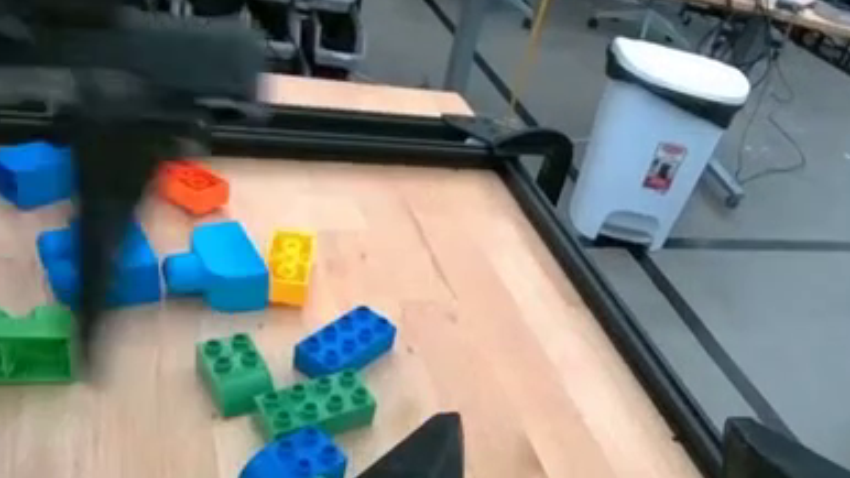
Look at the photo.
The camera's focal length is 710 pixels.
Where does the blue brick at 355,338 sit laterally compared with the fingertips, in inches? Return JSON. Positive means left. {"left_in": 5.0}
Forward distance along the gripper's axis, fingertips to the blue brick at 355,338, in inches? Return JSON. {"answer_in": 13.3}
